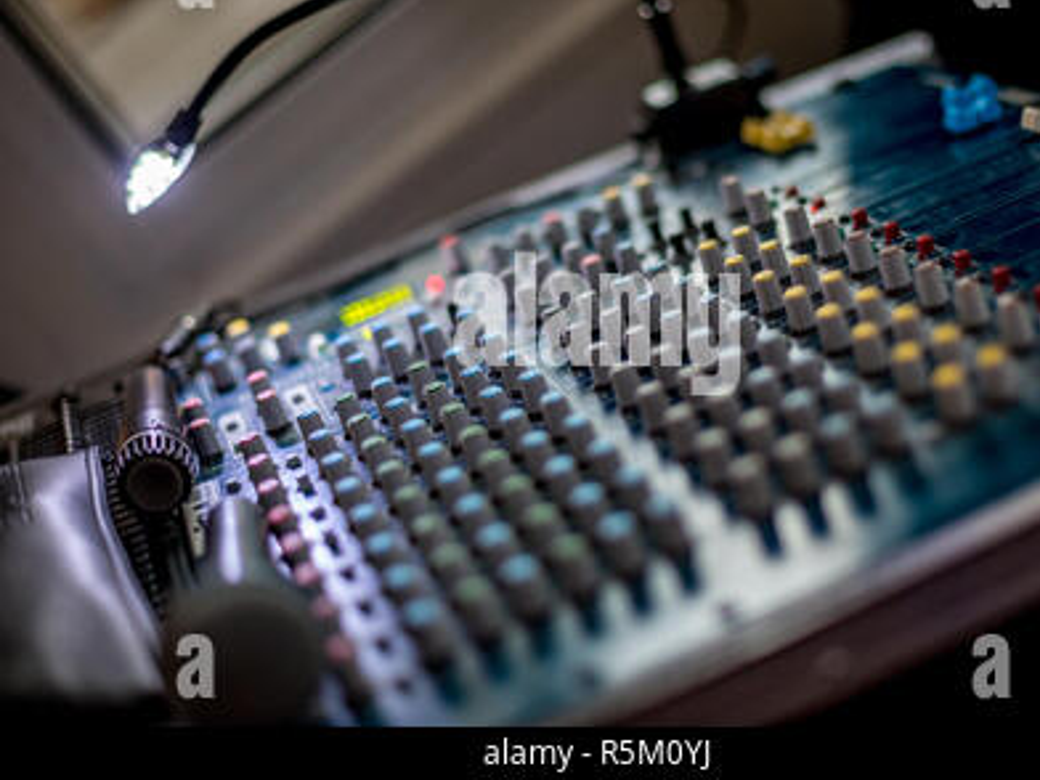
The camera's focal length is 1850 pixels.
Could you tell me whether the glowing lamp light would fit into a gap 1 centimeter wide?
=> No.
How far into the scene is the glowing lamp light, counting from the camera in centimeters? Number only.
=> 103.8
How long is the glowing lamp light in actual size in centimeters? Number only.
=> 4.8
